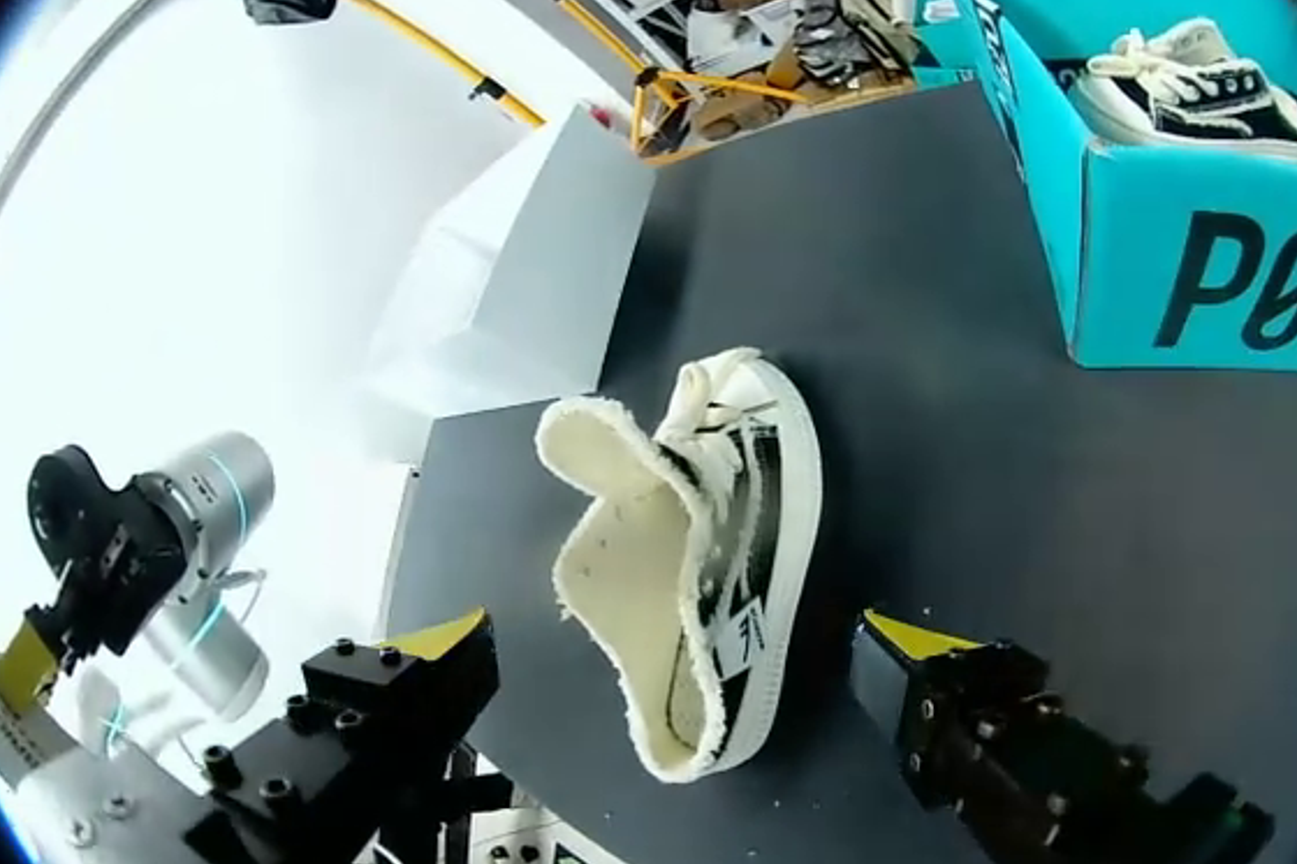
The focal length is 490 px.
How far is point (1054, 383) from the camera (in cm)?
21.0
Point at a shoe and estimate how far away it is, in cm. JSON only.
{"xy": [726, 561], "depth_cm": 22.6}
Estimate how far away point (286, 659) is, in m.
1.052
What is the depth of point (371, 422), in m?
1.322
